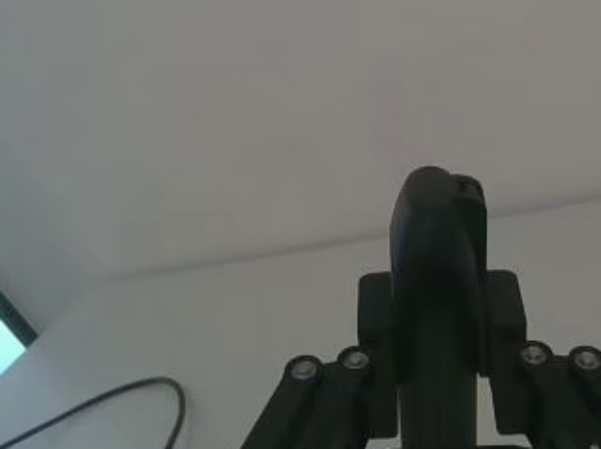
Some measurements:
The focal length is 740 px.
Input: What is the depth value of the spot at (199, 277)?
Output: 70.1 cm
Input: I'd like to know which is nearer the camera: the spot at (107, 62) or the spot at (369, 60).
Output: the spot at (369, 60)
Input: How much deeper does the spot at (336, 313) sit in the image than the spot at (465, 343)?
Output: 37.5 cm
Input: Checking: how far is the spot at (294, 86) from my camera right now?
Output: 51.5 cm
Input: Along the viewing direction, how far away is the spot at (152, 14)?
Output: 53.1 cm
Input: Give an estimate of the distance between the spot at (152, 14) and the spot at (465, 343).
Output: 44.0 cm
